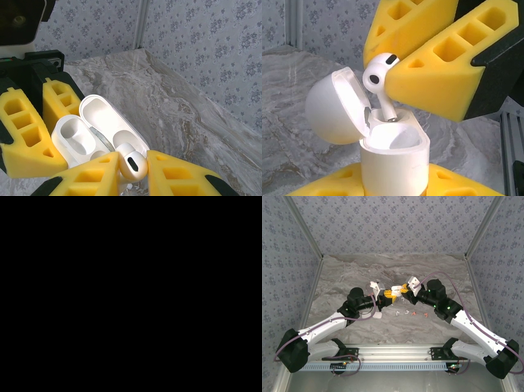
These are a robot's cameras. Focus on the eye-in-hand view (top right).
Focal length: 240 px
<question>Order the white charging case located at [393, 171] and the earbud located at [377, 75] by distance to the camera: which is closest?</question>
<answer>the white charging case</answer>
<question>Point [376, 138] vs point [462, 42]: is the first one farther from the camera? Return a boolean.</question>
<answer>false</answer>
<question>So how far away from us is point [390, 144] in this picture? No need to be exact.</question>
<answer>approximately 8 cm</answer>
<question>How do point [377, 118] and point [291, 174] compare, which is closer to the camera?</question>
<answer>point [377, 118]</answer>
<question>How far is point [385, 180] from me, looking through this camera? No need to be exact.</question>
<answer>approximately 7 cm</answer>
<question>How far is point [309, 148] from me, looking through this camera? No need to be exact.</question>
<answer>approximately 44 cm</answer>
